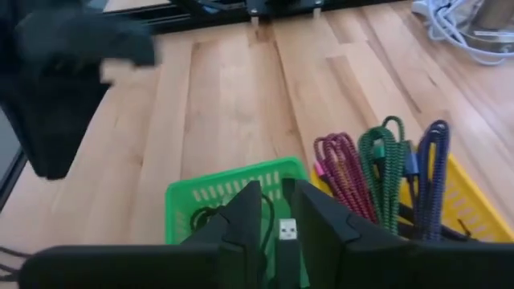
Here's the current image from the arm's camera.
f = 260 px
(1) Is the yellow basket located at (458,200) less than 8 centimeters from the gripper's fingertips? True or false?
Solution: false
